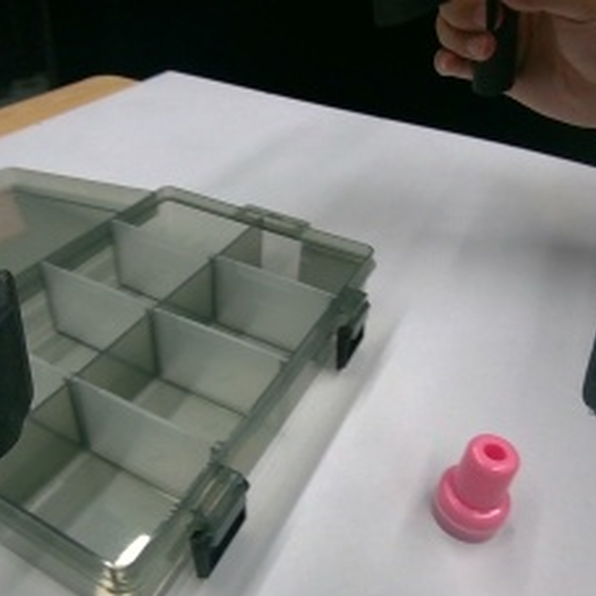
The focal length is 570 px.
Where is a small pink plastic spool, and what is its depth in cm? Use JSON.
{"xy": [471, 503], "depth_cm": 19.9}
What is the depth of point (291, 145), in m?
0.50
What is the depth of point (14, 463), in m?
0.19
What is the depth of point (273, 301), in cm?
26.9
